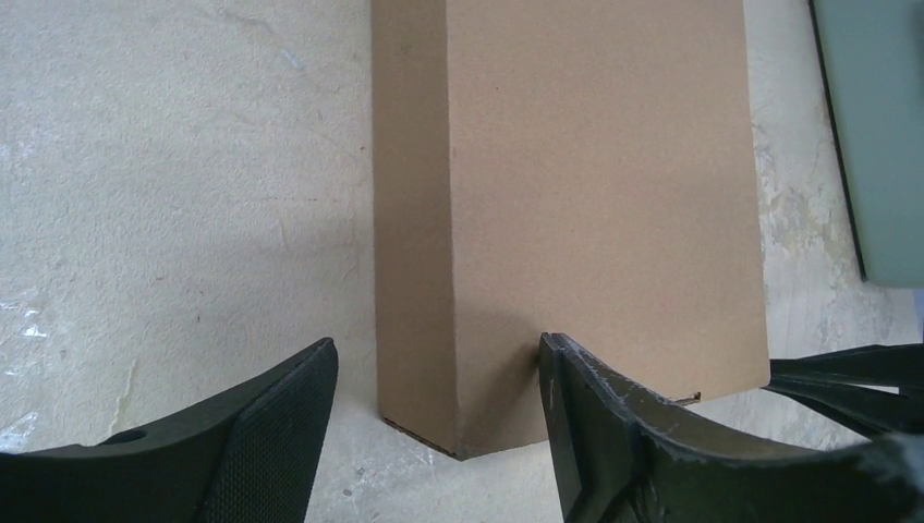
Determine if the cardboard at <562, 157> is positioned left of the end effector. Write 1 for yes and 0 for no.
=> 0
Along the approach direction, how far must the gripper still advance to reach the cardboard at <562, 157>? (in centimetres)
=> 5.9cm
